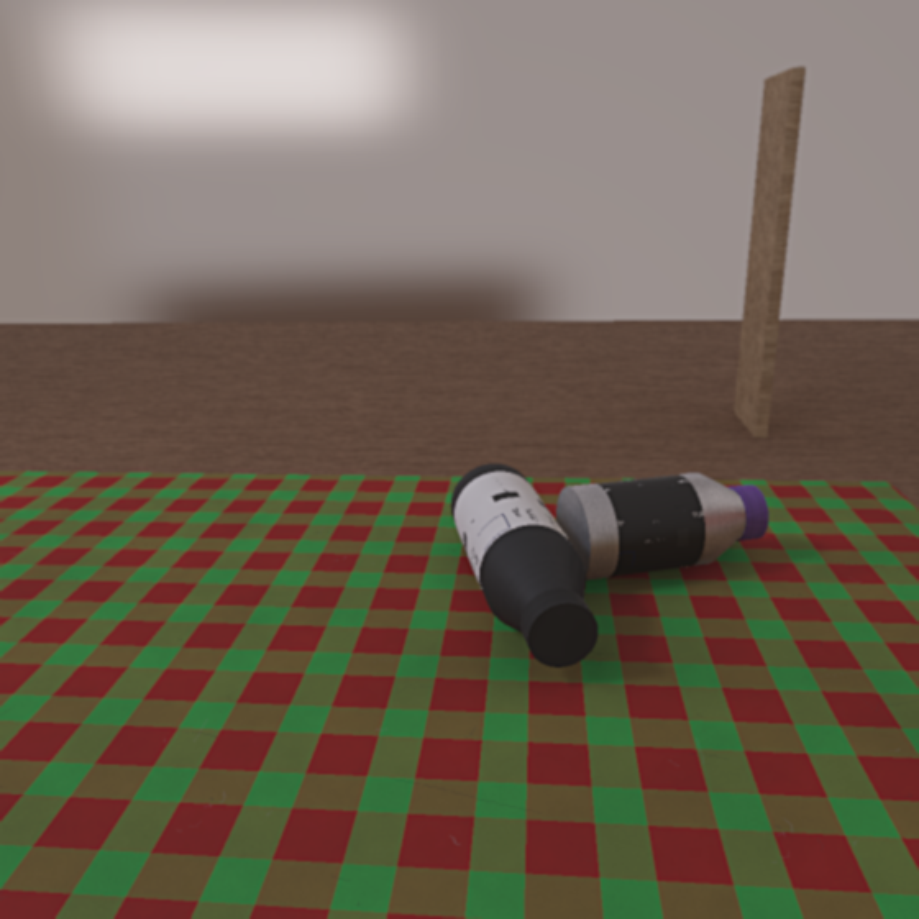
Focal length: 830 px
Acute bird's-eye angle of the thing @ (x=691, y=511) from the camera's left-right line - 14°
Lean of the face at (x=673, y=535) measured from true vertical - 8°
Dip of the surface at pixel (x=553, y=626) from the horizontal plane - 90°
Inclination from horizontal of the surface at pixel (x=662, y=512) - 52°
